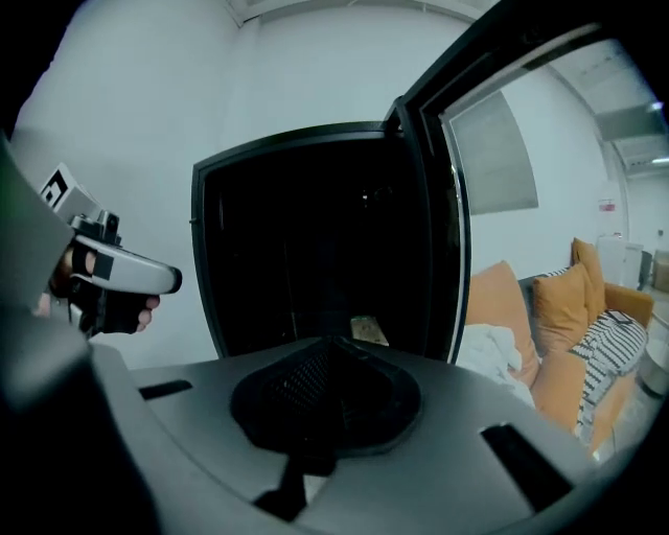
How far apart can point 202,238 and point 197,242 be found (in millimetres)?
13

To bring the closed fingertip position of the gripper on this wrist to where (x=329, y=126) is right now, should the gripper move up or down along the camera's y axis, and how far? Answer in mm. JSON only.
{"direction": "up", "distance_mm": 241}

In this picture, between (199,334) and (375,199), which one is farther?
(199,334)

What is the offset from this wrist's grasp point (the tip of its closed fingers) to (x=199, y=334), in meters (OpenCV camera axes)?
(-0.533, 0.243, 0.379)

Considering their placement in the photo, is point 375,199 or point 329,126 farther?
point 375,199

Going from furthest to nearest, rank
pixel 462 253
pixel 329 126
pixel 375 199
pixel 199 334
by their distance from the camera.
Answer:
pixel 199 334, pixel 375 199, pixel 329 126, pixel 462 253

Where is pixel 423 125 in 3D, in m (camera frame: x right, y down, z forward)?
(0.095, -0.143, 0.122)

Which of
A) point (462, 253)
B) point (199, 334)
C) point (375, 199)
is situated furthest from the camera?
point (199, 334)

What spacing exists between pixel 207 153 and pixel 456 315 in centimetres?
91.4

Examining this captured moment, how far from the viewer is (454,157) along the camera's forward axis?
112mm

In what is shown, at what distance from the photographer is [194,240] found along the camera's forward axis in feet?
0.703

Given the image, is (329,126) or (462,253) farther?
(329,126)

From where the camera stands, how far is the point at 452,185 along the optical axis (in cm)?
12.0

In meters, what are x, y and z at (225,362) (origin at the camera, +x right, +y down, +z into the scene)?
(-0.057, 0.053, 0.065)

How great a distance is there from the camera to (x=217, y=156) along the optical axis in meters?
0.198

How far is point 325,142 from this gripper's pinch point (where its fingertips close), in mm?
229

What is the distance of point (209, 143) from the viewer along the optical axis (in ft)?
1.581

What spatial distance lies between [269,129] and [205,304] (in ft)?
2.133

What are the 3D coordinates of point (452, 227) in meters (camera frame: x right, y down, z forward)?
(0.116, -0.033, 0.131)

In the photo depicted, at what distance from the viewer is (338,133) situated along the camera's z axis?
0.182 metres

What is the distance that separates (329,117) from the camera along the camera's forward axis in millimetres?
480

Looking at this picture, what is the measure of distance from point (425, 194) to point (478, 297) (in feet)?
1.325

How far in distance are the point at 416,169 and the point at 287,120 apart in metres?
0.625

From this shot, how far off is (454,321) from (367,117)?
0.702 meters

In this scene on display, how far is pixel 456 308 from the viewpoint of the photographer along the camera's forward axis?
0.430 ft

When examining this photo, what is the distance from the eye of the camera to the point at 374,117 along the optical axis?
471 mm

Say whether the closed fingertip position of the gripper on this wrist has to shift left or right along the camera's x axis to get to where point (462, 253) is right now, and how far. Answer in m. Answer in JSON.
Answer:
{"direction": "right", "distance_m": 0.129}
